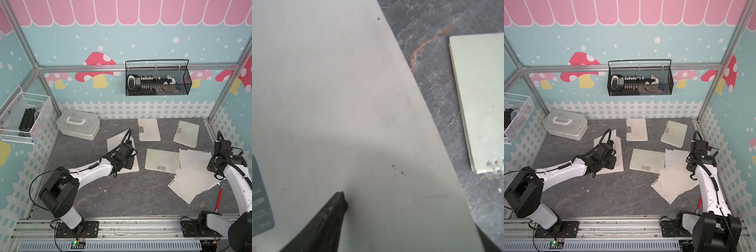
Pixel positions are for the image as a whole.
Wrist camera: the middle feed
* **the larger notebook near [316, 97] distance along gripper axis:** 4.6cm
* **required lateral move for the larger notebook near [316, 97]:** Left
